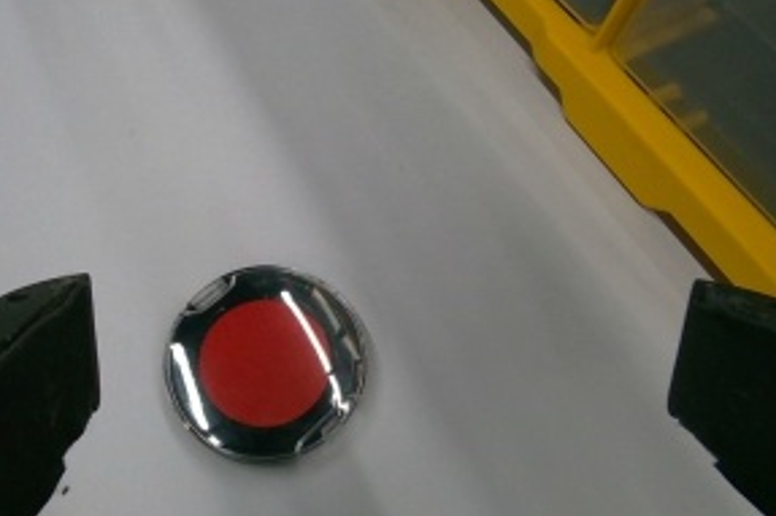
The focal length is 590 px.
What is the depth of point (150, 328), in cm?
19.0
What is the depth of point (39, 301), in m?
0.079
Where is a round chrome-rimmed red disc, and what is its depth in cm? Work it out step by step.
Position in the image: (266, 363)
Endpoints: (166, 363), (366, 363)
Apparent size = 366 − 166 = 200 px
Actual size ≈ 6.2 cm
Depth = focal length × actual size / apparent size = 590 × 6.2 / 200 = 18.3 cm
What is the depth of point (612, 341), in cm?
19.7
